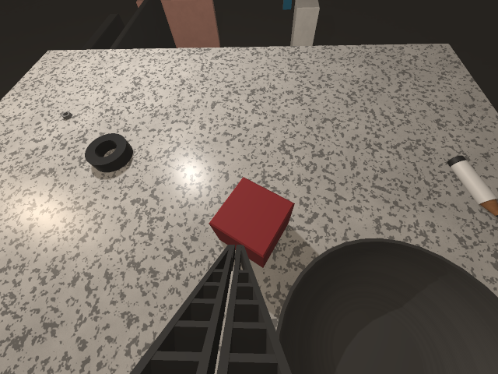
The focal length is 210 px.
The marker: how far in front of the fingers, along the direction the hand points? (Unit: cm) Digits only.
15.0
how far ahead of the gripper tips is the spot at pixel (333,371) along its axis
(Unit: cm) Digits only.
5.6
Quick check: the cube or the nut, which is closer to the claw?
cube
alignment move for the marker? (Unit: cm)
right by 28.4, then up by 1.9
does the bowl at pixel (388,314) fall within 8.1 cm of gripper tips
Nope
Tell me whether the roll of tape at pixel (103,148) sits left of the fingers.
Yep
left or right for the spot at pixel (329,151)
right
